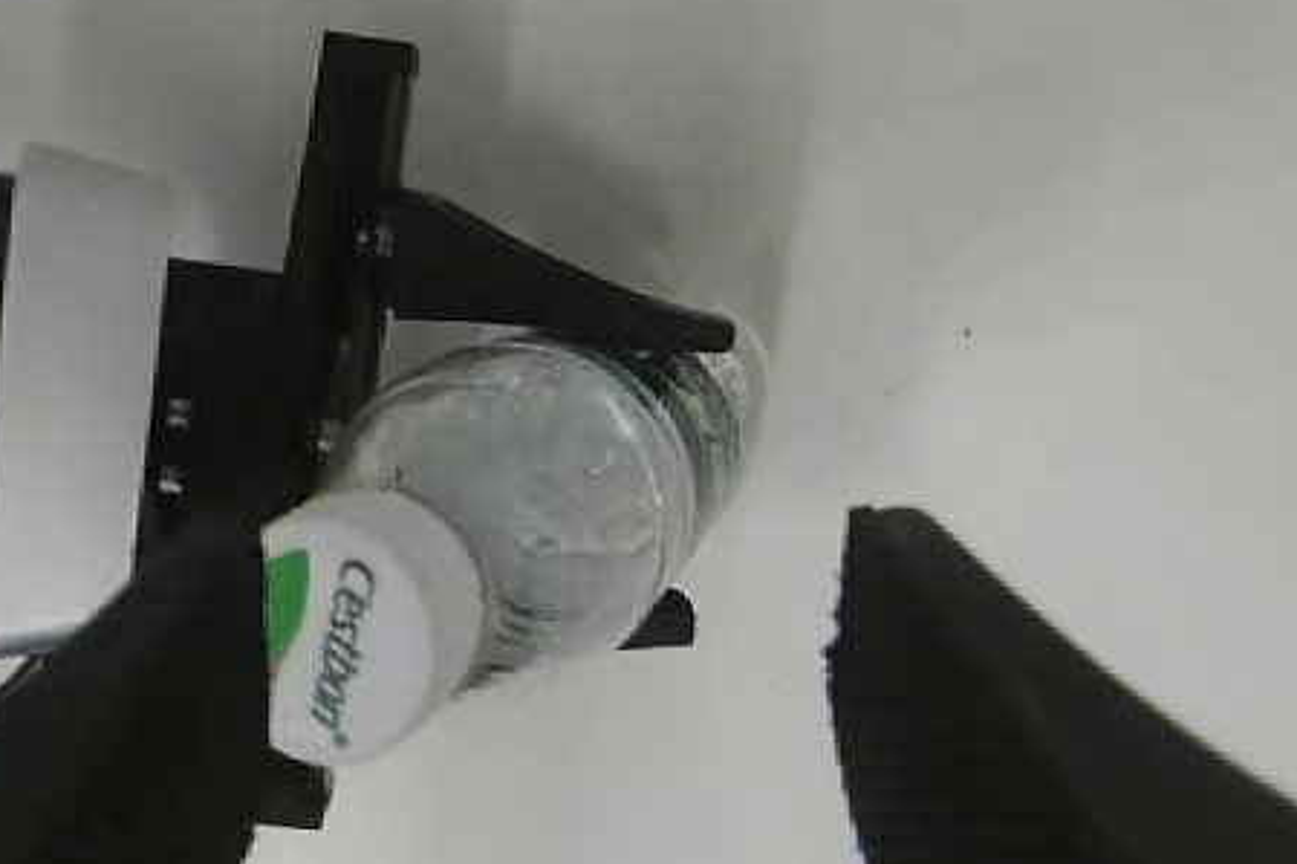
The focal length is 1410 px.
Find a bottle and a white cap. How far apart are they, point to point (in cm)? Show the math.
Bottle: pixel (524, 489), depth: about 22.9 cm
White cap: pixel (371, 576), depth: about 17.0 cm
Difference in the image plane: about 1.7 cm
Depth difference = 22.9 - 17.0 = 5.9 cm
Distance = sqrt(difference in the image plane^2 + depth difference^2) = sqrt(1.7^2 + 5.9^2) = 6.1 cm
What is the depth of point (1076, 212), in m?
0.309
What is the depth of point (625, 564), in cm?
23.8
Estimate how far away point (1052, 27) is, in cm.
30.5
